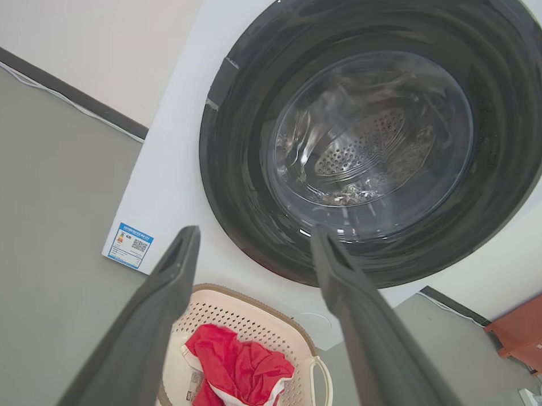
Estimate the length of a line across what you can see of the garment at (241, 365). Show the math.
Physical span ≈ 20.4 cm
Opposite edges: (191, 365), (292, 365)
Apparent span = 292 - 191 = 101 px
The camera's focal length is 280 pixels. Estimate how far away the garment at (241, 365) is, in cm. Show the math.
Distance = focal length * physical span / apparent span = 280 * 20.4 / 101 = 56.6 cm
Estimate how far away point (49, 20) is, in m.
0.835
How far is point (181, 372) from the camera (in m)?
0.536
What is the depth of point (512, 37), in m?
0.322
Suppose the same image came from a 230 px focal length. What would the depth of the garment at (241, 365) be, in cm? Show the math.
Distance = focal length * physical span / apparent span = 230 * 20.4 / 101 = 46.5 cm
